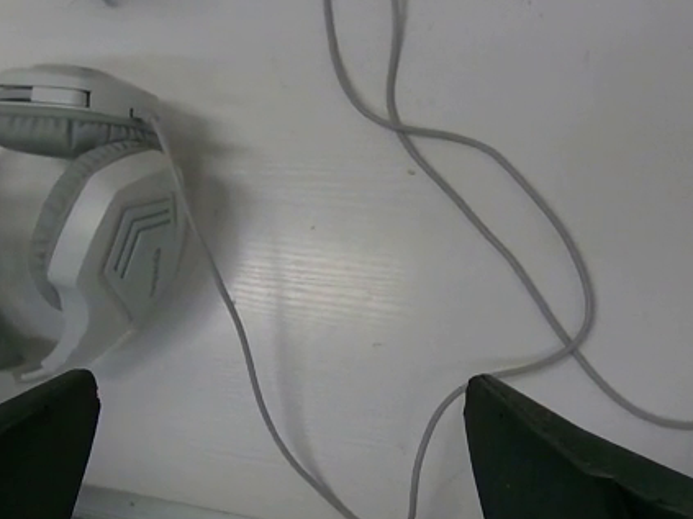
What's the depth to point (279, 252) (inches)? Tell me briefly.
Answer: Its depth is about 16.3 inches.
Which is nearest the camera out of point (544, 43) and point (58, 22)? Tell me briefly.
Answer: Point (544, 43) is closer.
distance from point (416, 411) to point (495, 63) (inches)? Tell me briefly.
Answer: About 8.4 inches apart.
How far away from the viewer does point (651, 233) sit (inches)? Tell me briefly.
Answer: It's roughly 14.4 inches from the lens.
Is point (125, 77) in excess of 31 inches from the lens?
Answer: No
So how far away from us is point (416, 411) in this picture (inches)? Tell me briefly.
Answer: The depth is 15.1 inches.
